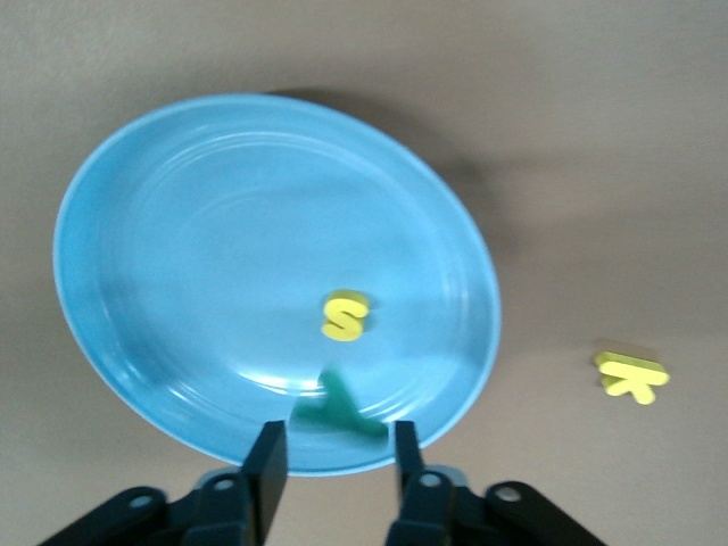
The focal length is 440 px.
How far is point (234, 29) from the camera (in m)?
0.16
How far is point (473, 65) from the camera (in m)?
0.16
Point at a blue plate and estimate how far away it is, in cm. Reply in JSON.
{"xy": [211, 226], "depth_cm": 19.5}
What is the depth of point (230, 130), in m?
0.17
